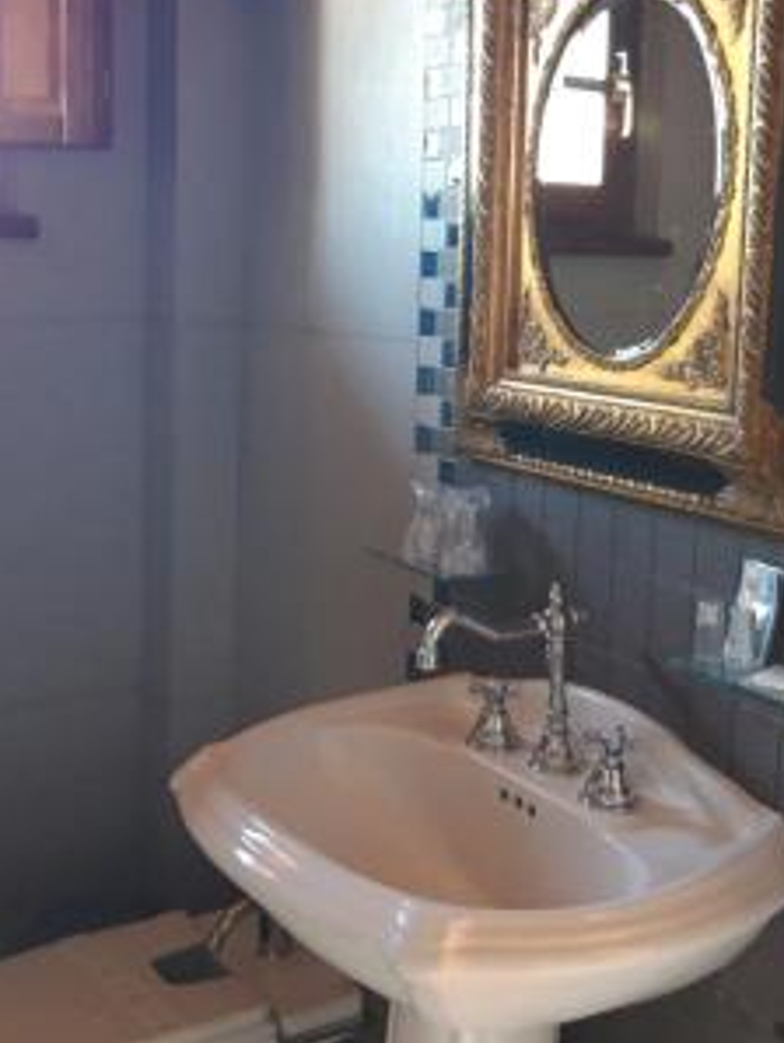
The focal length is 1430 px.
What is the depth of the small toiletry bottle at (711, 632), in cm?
152.1
